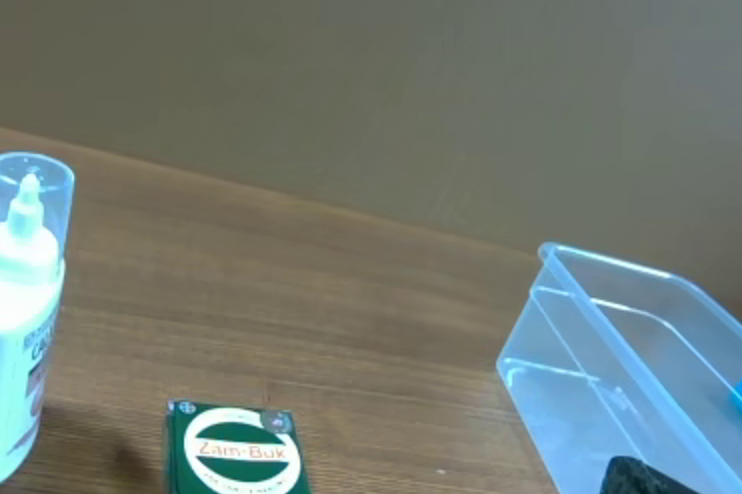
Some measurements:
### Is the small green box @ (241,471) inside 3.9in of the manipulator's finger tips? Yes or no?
no

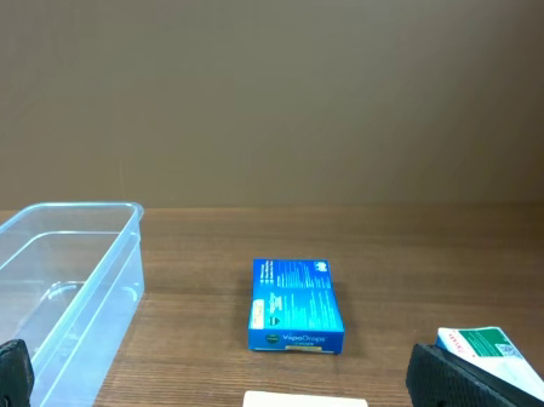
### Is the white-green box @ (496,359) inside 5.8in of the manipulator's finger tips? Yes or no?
no

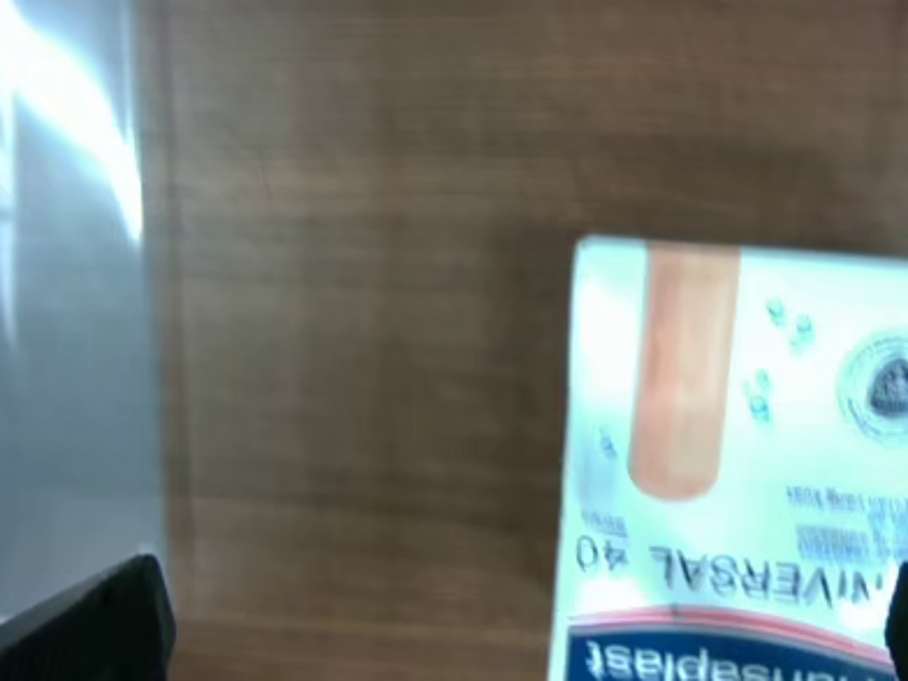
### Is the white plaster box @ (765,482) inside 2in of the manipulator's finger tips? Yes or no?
no

